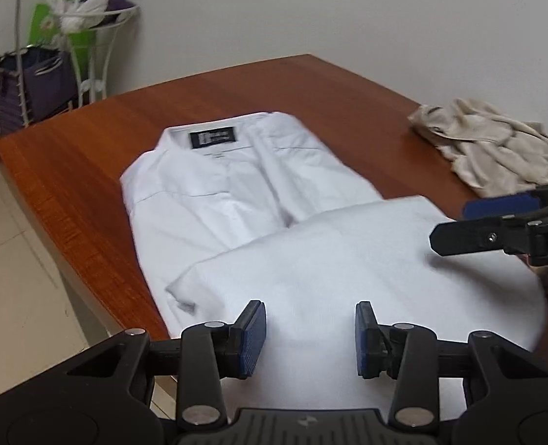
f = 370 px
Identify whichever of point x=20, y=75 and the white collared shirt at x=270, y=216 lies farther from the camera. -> My answer is point x=20, y=75.
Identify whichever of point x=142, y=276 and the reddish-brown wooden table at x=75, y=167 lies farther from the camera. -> My answer is the reddish-brown wooden table at x=75, y=167.
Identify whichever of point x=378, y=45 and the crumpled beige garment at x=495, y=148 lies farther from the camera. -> My answer is point x=378, y=45.
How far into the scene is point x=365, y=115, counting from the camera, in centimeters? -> It's roughly 58.2cm from the lens.
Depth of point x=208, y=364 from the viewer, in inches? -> The depth is 3.2in.
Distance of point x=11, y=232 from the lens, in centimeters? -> Estimated at 118.6cm.
